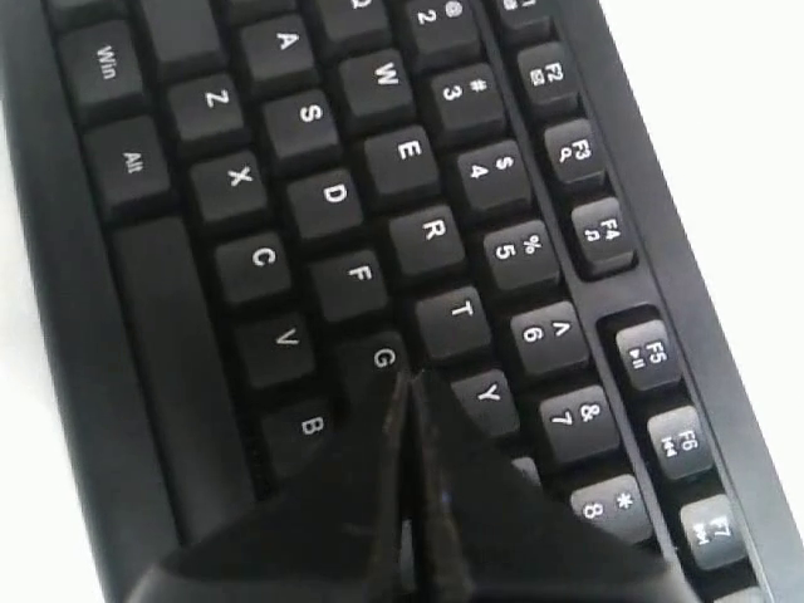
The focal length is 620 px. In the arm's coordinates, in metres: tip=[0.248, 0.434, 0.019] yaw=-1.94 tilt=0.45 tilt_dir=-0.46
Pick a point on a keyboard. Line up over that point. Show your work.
Keyboard: pixel (289, 200)
Spot straight below the gripper: (404, 440)
Error right in the picture ≈ -0.026 m
Error up in the picture ≈ 0.051 m
Picture right, in the arm's axes = (cos(yaw), sin(yaw)) = (cos(-1.94), sin(-1.94)) = (-0.361, -0.933)
Picture up, in the arm's axes = (-sin(yaw), cos(yaw)) = (0.933, -0.361)
Move = error right · picture right + error up · picture up = -0.026 · (-0.361, -0.933) + 0.051 · (0.933, -0.361) = (0.057, 0.006) m
Target = tip + move = (0.248, 0.434) + (0.057, 0.006) = (0.305, 0.440) m
Length of the move = √(0.057² + 0.006²) = 0.057 m
Lined up before moving (within 0.02 m)? 0.057 ≥ 0.02, so no
